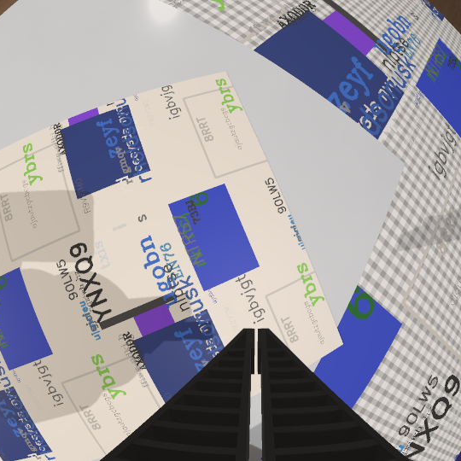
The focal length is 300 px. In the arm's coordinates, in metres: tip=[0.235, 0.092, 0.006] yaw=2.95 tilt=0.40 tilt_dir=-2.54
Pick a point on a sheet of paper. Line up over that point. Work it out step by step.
Sheet of paper: at (117, 271)
Where the gripper would land: (222, 315)
Offset right in the picture: about -0.063 m
Offset up in the picture: about 0.024 m
Picture right, in the arm's axes = (cos(yaw), sin(yaw)) = (cos(2.95), sin(2.95)) = (-0.982, 0.190)
Picture up, in the arm's axes = (-sin(yaw), cos(yaw)) = (-0.190, -0.982)
Move = offset right * picture right + offset up * picture up = -0.063 * (-0.982, 0.190) + 0.024 * (-0.190, -0.982) = (0.057, -0.036) m
Target = tip + move = (0.235, 0.092) + (0.057, -0.036) = (0.292, 0.056) m
Length of the move = sqrt(0.057^2 + (-0.036)^2) = 0.067 m
Already lined up (within 0.02 m)? 0.067 >= 0.02, so no
